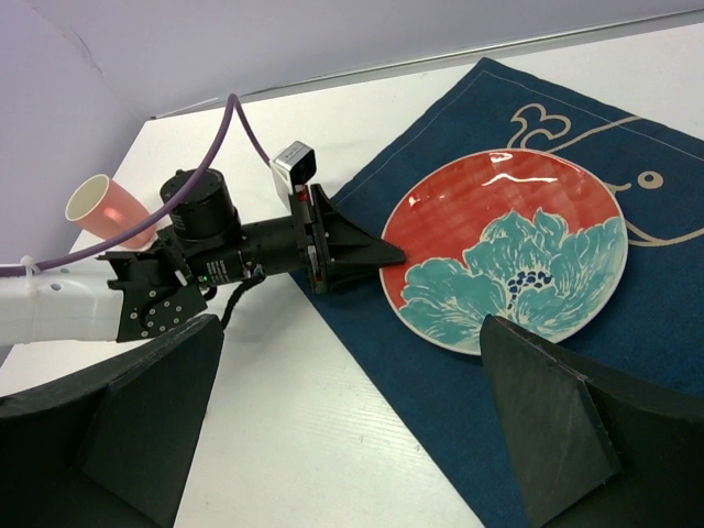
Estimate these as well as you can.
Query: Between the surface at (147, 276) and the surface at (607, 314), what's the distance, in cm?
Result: 38.6 centimeters
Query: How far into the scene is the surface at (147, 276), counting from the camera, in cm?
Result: 37.8 centimeters
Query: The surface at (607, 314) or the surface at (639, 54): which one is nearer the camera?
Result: the surface at (607, 314)
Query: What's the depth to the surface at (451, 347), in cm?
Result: 36.1 centimeters
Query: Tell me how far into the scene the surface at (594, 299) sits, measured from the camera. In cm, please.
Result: 33.4 centimeters
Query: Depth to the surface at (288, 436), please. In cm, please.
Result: 41.2 centimeters
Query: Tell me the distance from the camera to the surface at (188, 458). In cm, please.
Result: 12.1 centimeters
